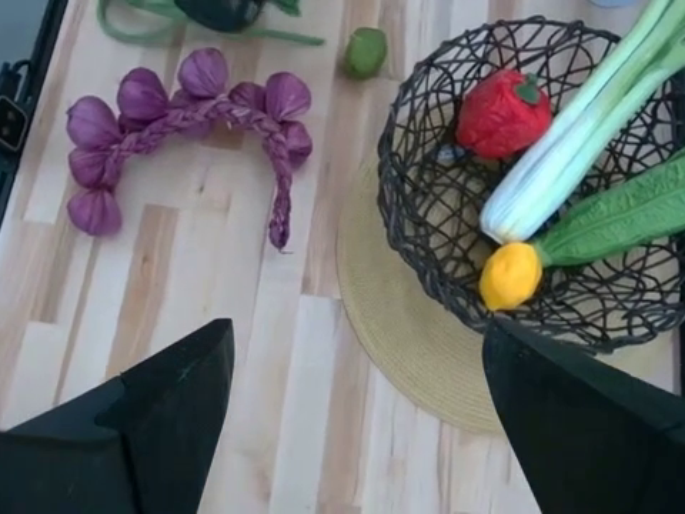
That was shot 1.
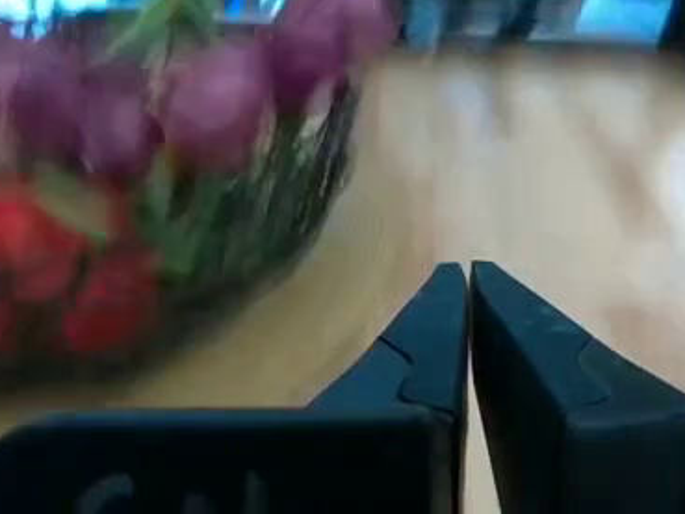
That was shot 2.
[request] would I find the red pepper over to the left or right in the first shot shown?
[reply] right
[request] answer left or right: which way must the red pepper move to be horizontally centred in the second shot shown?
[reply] right
